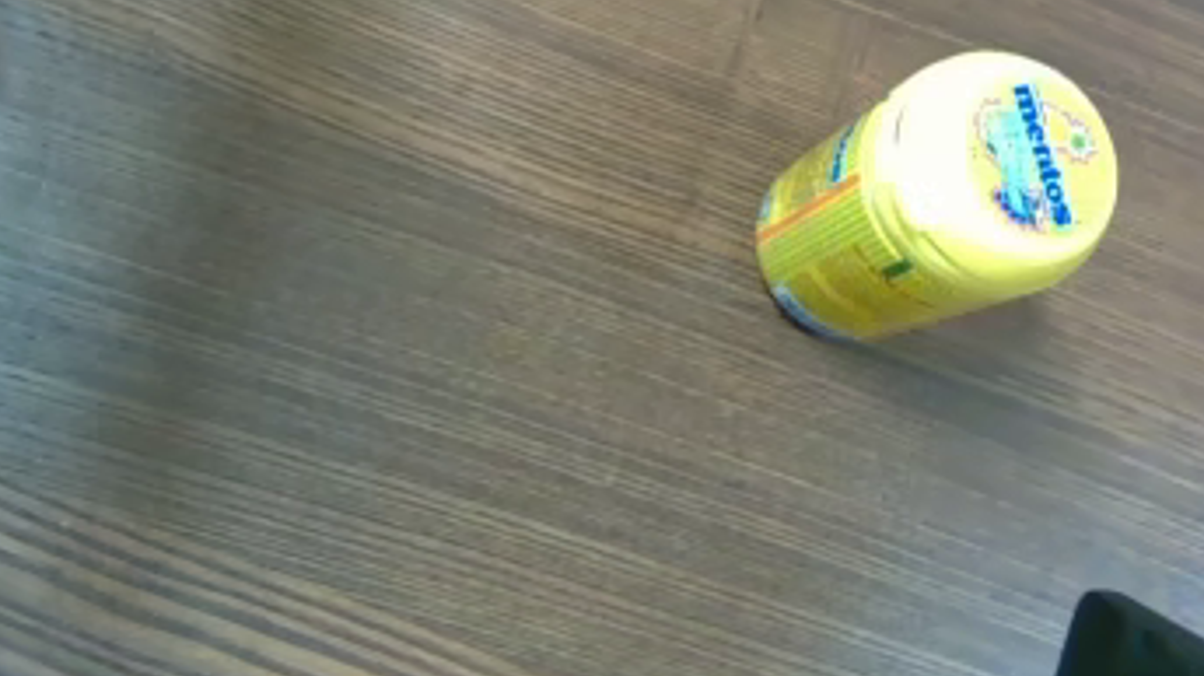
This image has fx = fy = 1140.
depth from camera for the yellow container
A: 0.248 meters
B: 0.140 meters
C: 0.440 meters
A
Can I get the width of the yellow container?
A: 0.051 meters
B: 0.227 meters
C: 0.024 meters
D: 0.108 meters
A
The length of the yellow container is what?
A: 0.096 meters
B: 0.436 meters
C: 0.205 meters
A
